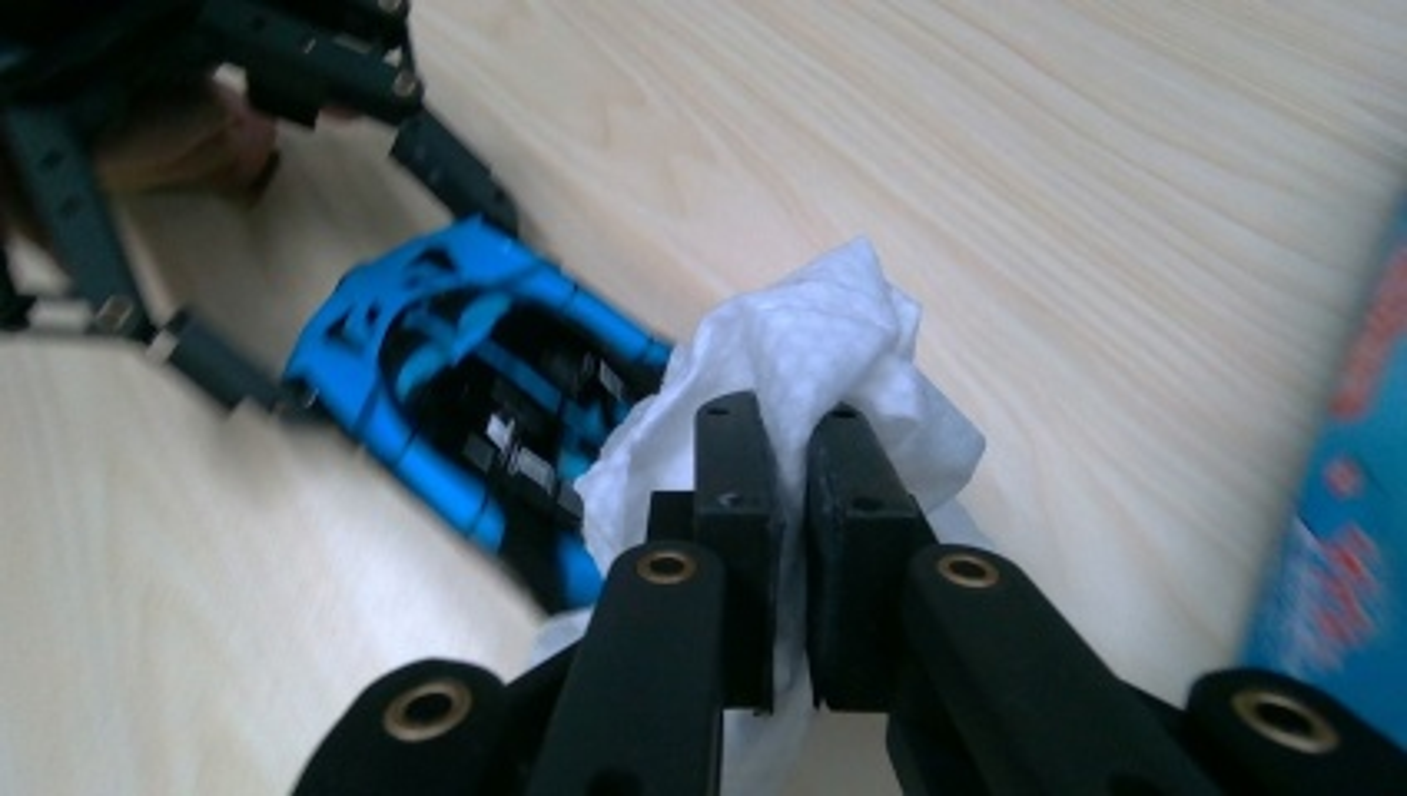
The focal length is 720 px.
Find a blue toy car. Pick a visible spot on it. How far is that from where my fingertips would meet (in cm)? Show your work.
Where the fingertips would meet: pixel (759, 453), depth ~ 11.2 cm
Blue toy car: pixel (476, 369), depth ~ 17.3 cm
Forward = object depth - fingertip depth = 17.3 - 11.2 = 6.1 cm
Right of the fingertips ~ -6.3 cm
Down from the fingertips ~ -1.6 cm
Total distance = sqrt(forward**2 + right**2 + down**2) = sqrt(6.1**2 + (-6.3)**2 + (-1.6)**2) = 8.9 cm
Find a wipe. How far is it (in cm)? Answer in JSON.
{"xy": [808, 339], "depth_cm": 9.7}
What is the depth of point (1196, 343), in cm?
18.4
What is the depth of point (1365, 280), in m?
0.189
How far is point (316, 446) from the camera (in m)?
0.190
